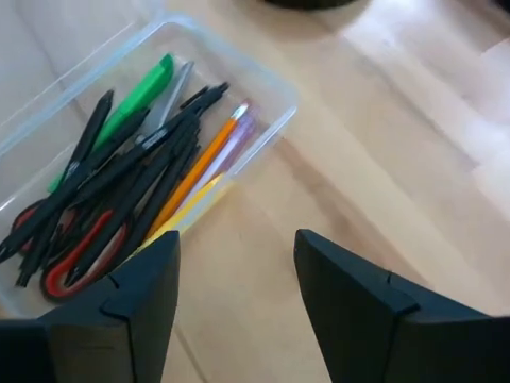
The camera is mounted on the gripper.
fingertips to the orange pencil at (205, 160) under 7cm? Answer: no
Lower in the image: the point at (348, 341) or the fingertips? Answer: the point at (348, 341)
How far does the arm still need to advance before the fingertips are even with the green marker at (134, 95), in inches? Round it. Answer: 7in
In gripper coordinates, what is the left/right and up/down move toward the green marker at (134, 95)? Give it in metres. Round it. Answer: 0.07m left, 0.03m up
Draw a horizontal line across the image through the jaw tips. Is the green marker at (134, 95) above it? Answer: yes
